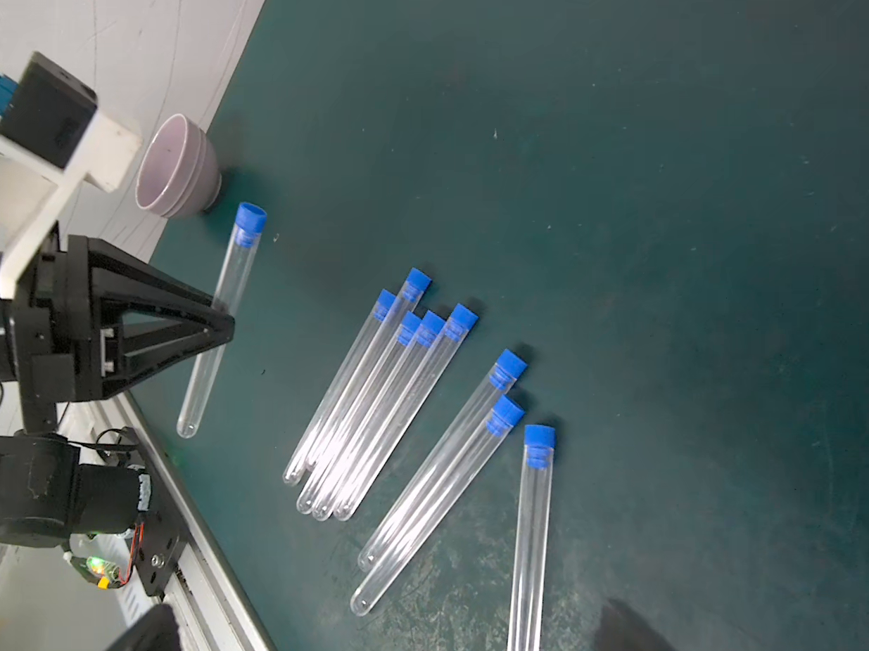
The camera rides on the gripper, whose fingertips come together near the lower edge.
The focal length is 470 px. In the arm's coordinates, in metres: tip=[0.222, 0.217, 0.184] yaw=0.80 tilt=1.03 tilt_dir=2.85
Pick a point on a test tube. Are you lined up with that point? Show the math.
Test tube: at (244, 240)
Going straight down, the gripper lands at: (605, 603)
Offset right in the image ~ -0.133 m
Offset up in the image ~ 0.174 m
Image right, in the arm's axes = (cos(yaw), sin(yaw)) = (cos(0.80), sin(0.80)) = (0.697, 0.717)
Image up, in the arm's axes = (-sin(yaw), cos(yaw)) = (-0.717, 0.697)
Move = offset right * image right + offset up * image up = -0.133 * (0.697, 0.717) + 0.174 * (-0.717, 0.697) = (-0.217, 0.026) m
Goal = tip + move = (0.222, 0.217) + (-0.217, 0.026) = (0.005, 0.243) m
Length of the move = sqrt((-0.217)**2 + 0.026**2) = 0.219 m
Lined up (within 0.02 m)? 0.219 >= 0.02, so no
